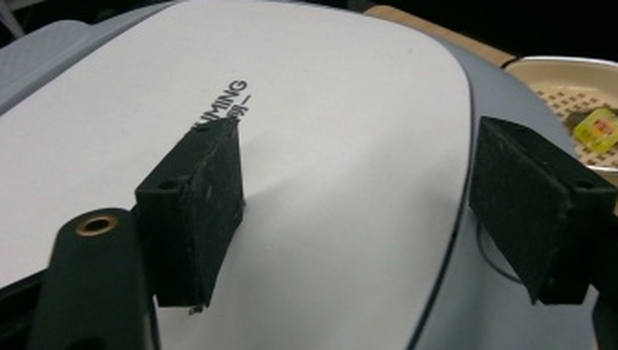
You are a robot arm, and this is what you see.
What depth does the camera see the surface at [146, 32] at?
The surface at [146, 32] sits about 17.9 centimeters away.
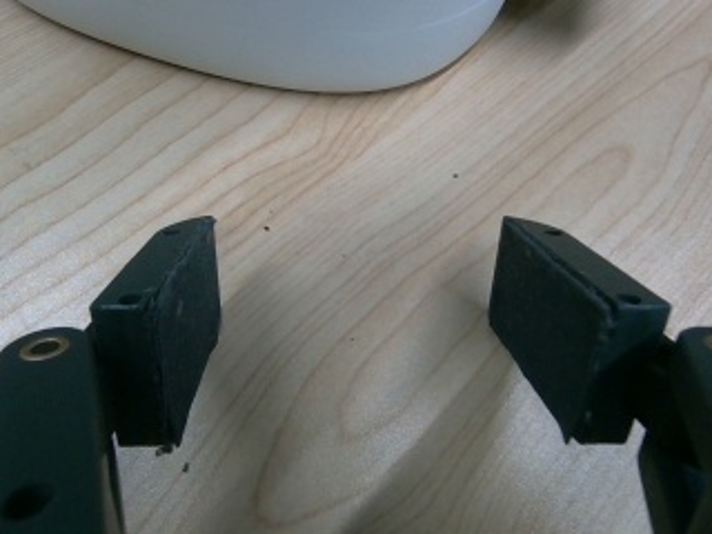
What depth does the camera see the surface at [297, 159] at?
The surface at [297, 159] sits about 12.5 centimeters away.
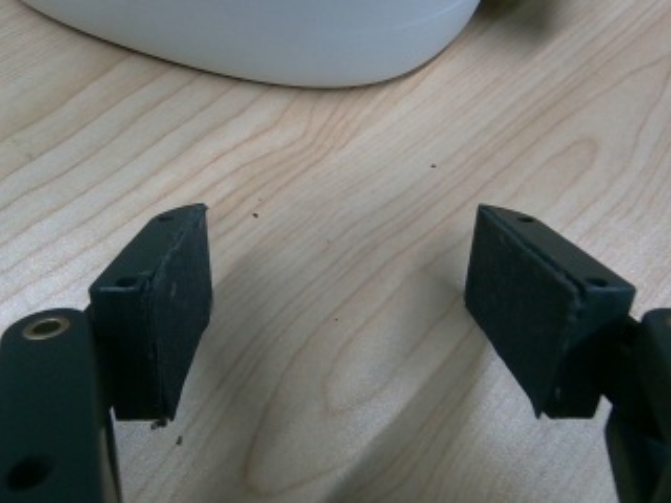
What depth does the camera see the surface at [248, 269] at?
The surface at [248, 269] sits about 10.9 centimeters away.
